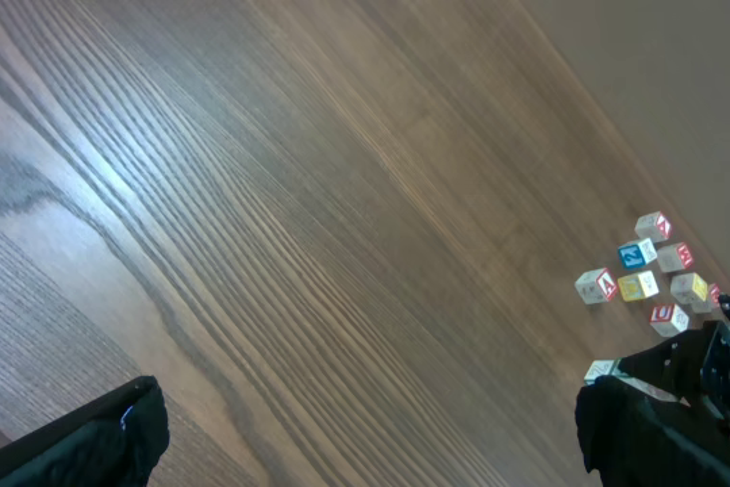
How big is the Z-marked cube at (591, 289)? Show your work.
True span: about 4.0 cm
Opposite edges: (579, 295), (612, 279)
Span in the image = sqrt((612 - 579)^2 + (295 - 279)^2) = 37 px
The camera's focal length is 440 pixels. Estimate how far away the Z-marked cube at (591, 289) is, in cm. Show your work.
Depth = focal length * true span / span in the image = 440 * 4.0 / 37 = 47.6 cm
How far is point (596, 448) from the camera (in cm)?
9.3
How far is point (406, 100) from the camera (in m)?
0.47
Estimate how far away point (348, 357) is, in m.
0.37
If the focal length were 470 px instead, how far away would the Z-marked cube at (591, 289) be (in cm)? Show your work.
Depth = focal length * true span / span in the image = 470 * 4.0 / 37 = 50.8 cm
